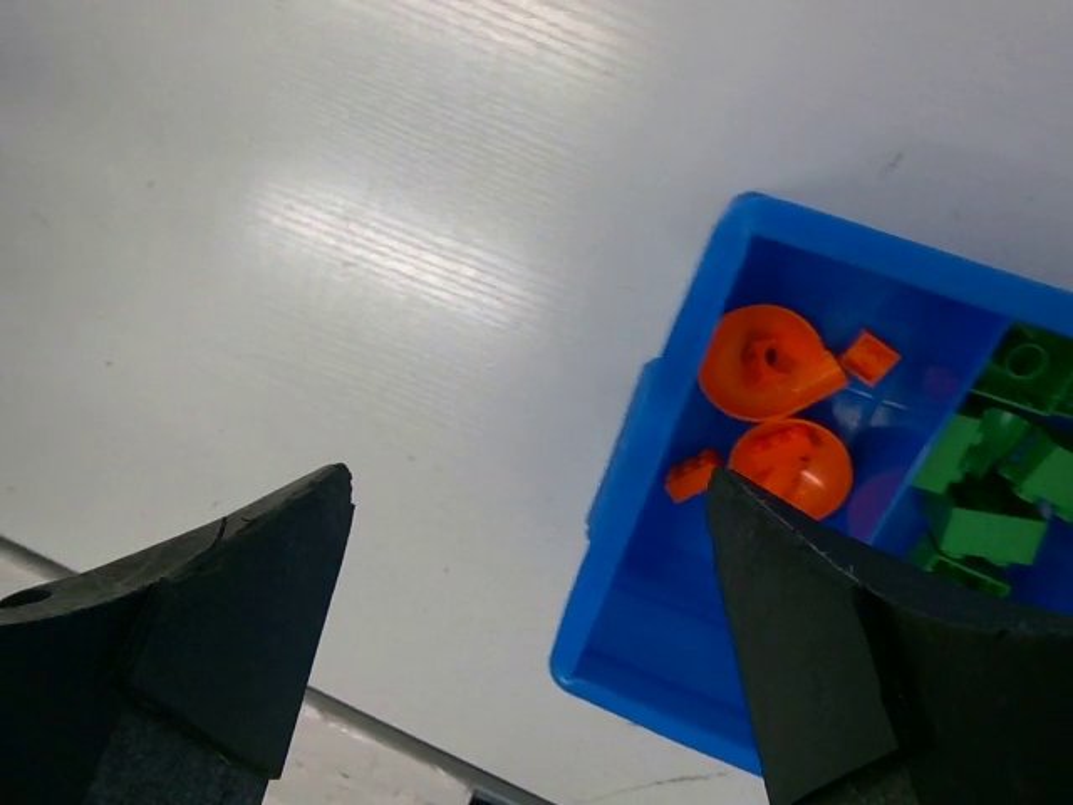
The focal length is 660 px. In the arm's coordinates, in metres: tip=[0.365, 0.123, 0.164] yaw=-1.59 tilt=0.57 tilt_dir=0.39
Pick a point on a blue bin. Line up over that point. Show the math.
Blue bin: at (646, 663)
Going straight down, the gripper lands at: (626, 323)
Error right in the image ≈ 0.022 m
Error up in the image ≈ -0.127 m
Image right, in the arm's axes = (cos(yaw), sin(yaw)) = (cos(-1.59), sin(-1.59)) = (-0.019, -1.000)
Image up, in the arm's axes = (-sin(yaw), cos(yaw)) = (1.000, -0.019)
Move = error right * image right + error up * image up = 0.022 * (-0.019, -1.000) + (-0.127) * (1.000, -0.019) = (-0.127, -0.020) m
New position = tip + move = (0.365, 0.123) + (-0.127, -0.020) = (0.238, 0.103) m
Length of the move = sqrt((-0.127)^2 + (-0.020)^2) = 0.129 m
Lined up before moving (within 0.02 m)? 0.129 >= 0.02, so no
